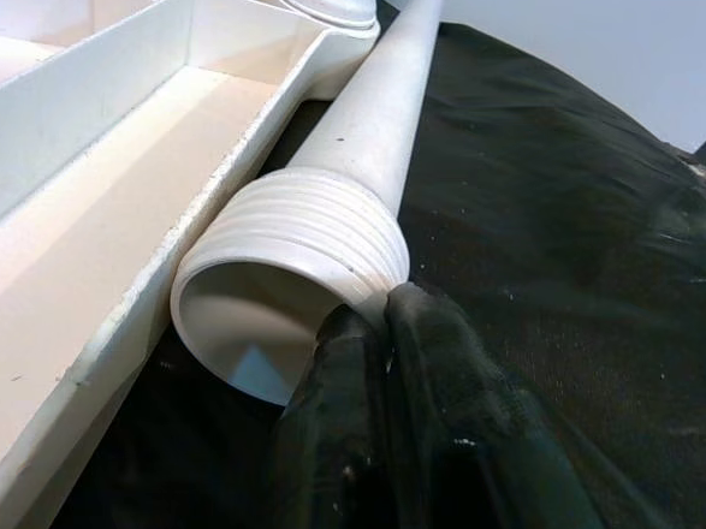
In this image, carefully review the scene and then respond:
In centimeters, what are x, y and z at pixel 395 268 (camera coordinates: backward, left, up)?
(-10.1, -0.9, -0.1)

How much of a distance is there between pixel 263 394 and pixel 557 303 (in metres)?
0.112

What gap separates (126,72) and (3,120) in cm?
7.6

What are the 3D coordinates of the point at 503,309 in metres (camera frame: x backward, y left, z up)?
(-0.163, -0.050, -0.015)

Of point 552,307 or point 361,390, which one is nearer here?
point 361,390

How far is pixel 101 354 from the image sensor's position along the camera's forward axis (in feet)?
0.270

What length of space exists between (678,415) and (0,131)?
219 mm

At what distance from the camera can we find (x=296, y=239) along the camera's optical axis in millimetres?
92

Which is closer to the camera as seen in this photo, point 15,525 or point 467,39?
point 15,525

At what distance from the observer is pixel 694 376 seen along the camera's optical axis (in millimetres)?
166

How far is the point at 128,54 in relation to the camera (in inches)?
8.07

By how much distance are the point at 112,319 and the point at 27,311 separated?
6.2 cm

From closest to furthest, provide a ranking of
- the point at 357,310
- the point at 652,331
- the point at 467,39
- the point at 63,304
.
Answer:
the point at 357,310 → the point at 63,304 → the point at 652,331 → the point at 467,39

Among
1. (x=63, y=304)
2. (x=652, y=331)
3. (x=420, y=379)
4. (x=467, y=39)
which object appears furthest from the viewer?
(x=467, y=39)

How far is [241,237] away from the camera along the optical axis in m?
0.093

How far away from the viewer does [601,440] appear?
0.440ft

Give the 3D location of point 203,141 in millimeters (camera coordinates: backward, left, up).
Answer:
(-207, 64, 53)

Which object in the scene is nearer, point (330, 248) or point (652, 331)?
point (330, 248)

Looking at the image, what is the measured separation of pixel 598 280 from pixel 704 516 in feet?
0.283

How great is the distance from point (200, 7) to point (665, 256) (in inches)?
10.28

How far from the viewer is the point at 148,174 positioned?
182 millimetres

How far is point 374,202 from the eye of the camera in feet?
0.361

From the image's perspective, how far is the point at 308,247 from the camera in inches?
3.62
